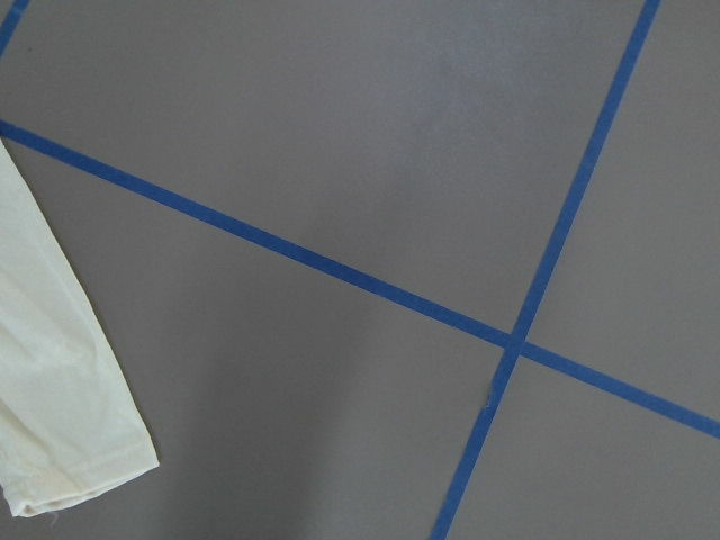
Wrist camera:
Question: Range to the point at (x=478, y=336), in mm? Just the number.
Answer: 339

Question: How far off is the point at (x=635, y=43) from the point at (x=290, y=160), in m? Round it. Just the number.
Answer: 0.25

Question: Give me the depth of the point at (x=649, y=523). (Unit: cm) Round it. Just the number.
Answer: 33

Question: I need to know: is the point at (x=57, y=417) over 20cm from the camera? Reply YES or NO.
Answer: YES

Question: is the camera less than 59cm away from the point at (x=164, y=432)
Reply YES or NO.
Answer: YES

